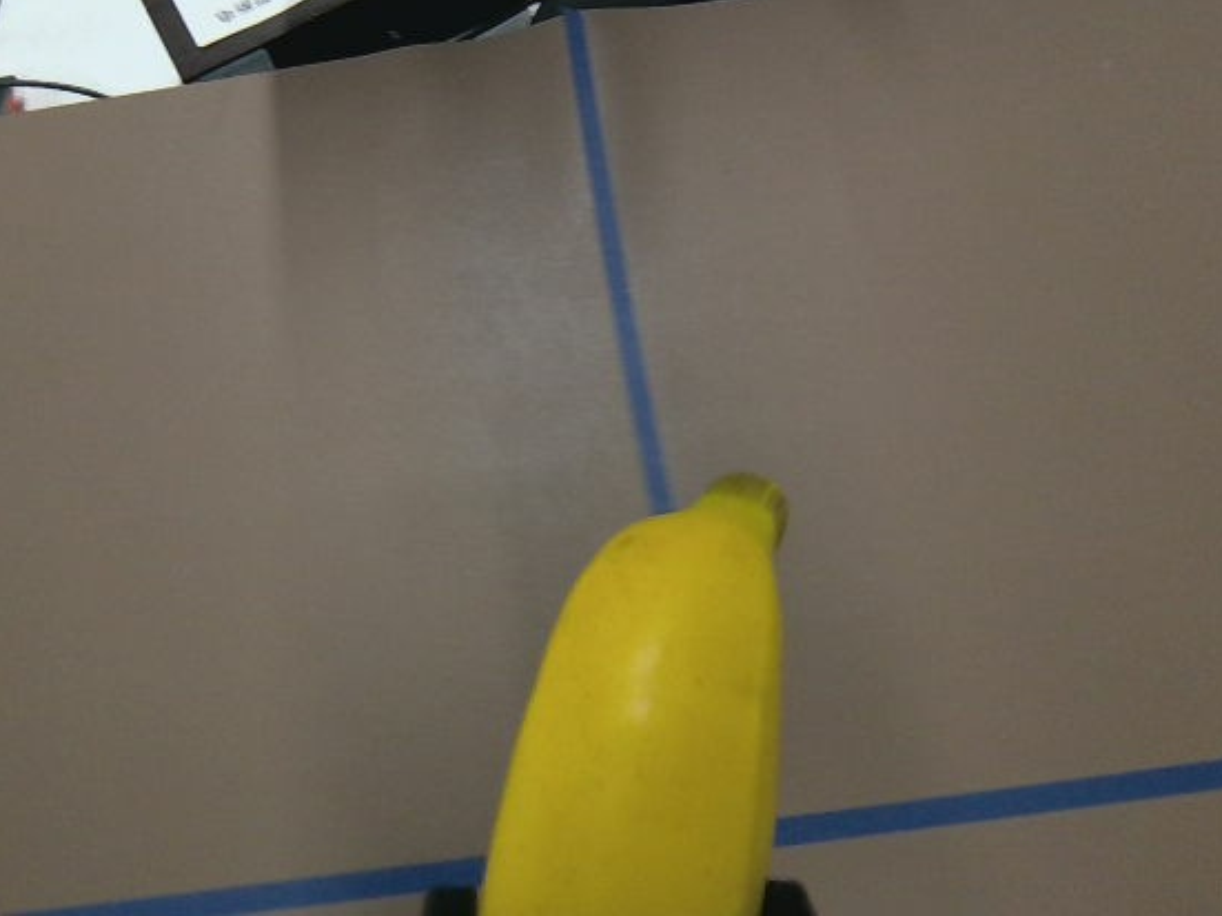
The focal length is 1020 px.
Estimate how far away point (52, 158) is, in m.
0.541
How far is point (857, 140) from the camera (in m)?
0.501
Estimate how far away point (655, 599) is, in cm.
14.6
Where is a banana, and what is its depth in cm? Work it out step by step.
Position in the image: (644, 772)
Opposite edges: (533, 692), (779, 700)
Size in pixels = √((779 − 533)² + (700 − 692)²) = 246 px
Real size ≈ 3.4 cm
Depth = focal length × real size ÷ size in pixels = 1020 × 3.4 ÷ 246 = 14.1 cm
